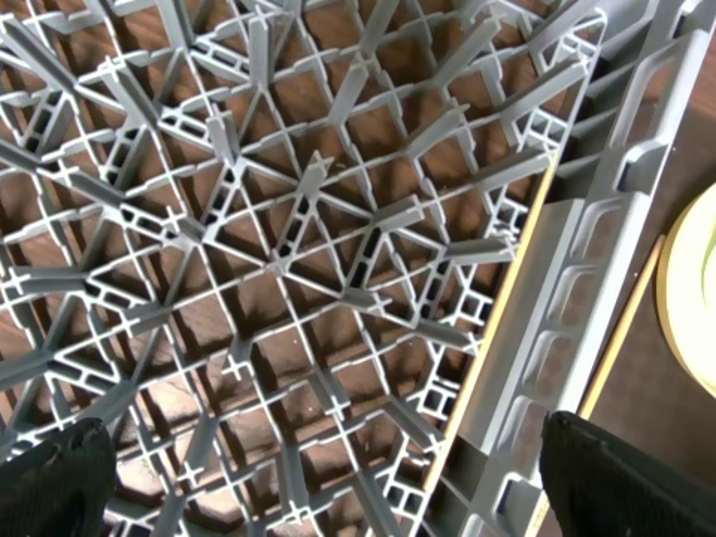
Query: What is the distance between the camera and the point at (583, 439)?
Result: Maybe 8.4 cm.
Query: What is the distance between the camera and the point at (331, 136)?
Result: Maybe 31.9 cm.
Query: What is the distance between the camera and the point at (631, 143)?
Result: Maybe 28.1 cm.
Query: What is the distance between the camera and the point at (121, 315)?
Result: Maybe 27.1 cm.
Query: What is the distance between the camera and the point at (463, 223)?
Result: Maybe 33.8 cm.
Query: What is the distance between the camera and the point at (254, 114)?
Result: Maybe 30.7 cm.
